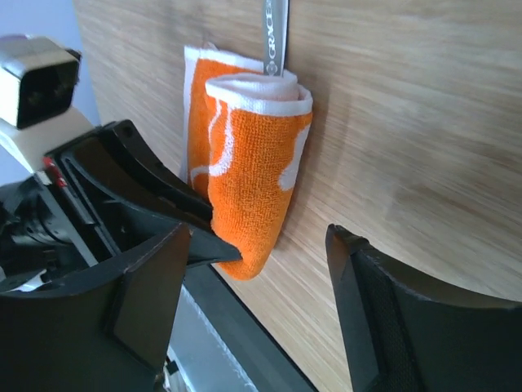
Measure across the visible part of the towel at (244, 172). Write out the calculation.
Physical span ≈ 13.9 cm
Edges: (241, 279), (249, 59)
Span in the image = √((249 − 241)² + (279 − 59)²) = 220 px
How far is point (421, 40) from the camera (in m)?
0.113
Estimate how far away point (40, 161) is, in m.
0.192
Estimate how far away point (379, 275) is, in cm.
8.8
